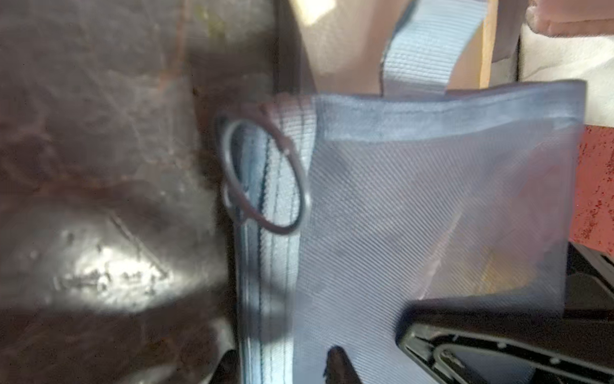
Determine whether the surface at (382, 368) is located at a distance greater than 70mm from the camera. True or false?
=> True
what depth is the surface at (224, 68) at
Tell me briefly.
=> In this image, the depth of the surface at (224, 68) is roughly 70mm.
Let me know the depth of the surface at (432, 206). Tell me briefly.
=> In camera coordinates, the surface at (432, 206) has a depth of 102mm.
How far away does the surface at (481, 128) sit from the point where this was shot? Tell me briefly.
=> The z-distance from the camera to the surface at (481, 128) is 98mm.
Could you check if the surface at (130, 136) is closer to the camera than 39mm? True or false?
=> False
